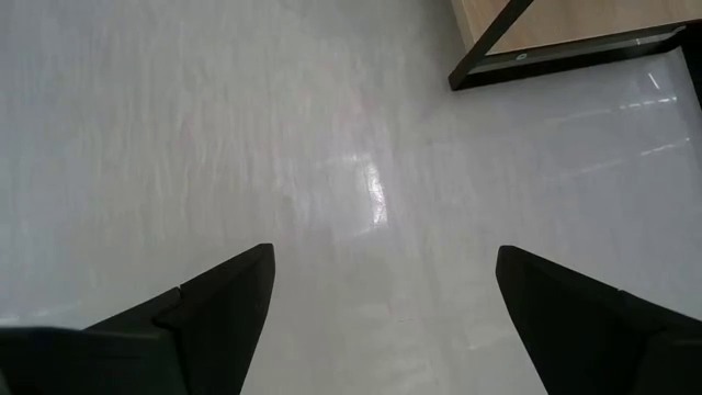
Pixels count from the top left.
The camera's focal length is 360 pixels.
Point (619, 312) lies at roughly 6.5 centimeters from the camera.
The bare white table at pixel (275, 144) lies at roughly 25.3 centimeters from the camera.
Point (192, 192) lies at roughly 24.1 centimeters from the camera.
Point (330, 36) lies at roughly 27.2 centimeters from the camera.
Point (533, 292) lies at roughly 8.7 centimeters from the camera.
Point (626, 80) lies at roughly 29.9 centimeters from the camera.
